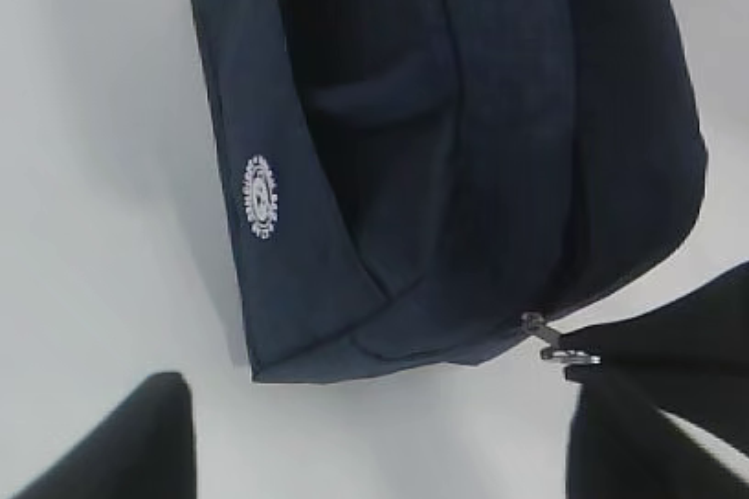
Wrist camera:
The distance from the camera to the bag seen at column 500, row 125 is 10.1 inches.
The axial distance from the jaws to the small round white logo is 9.0 inches.
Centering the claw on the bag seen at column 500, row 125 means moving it 1.4 inches right and 0.0 inches up.
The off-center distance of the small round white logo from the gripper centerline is 1.8 inches left.
